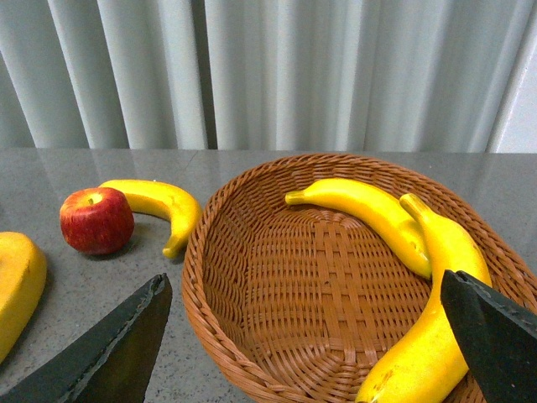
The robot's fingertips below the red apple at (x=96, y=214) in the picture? yes
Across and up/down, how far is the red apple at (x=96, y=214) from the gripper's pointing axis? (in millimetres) left by 181, down by 104
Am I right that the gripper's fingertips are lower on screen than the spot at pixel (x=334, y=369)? no
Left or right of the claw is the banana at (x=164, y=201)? left
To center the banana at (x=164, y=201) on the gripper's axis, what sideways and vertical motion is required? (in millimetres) left by 132, down by 122
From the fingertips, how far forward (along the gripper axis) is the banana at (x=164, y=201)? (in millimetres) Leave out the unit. 267
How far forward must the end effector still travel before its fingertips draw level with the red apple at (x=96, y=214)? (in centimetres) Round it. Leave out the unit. 21
